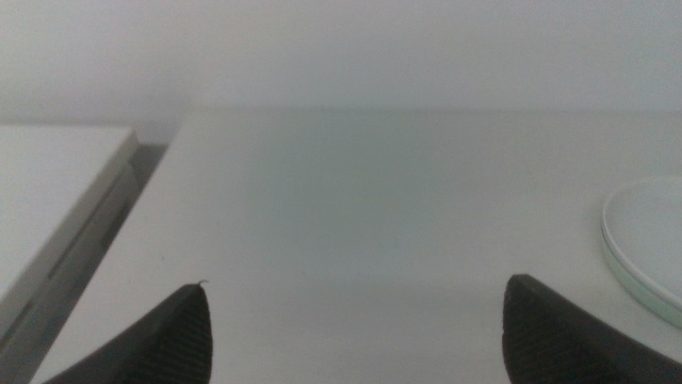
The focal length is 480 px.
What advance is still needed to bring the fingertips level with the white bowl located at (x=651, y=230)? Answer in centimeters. It's 29.3 centimeters.
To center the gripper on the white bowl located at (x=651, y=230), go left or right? Right, as far as I can tell.
